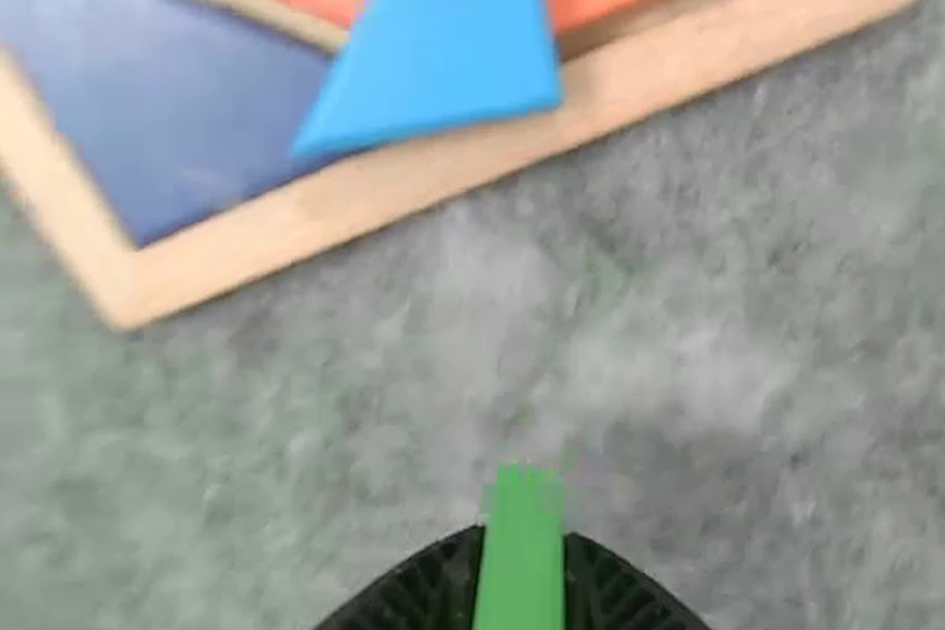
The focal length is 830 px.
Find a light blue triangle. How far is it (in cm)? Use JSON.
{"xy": [439, 69], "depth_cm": 9.8}
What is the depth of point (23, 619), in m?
0.153
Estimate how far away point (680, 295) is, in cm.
13.0
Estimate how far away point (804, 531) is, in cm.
15.1
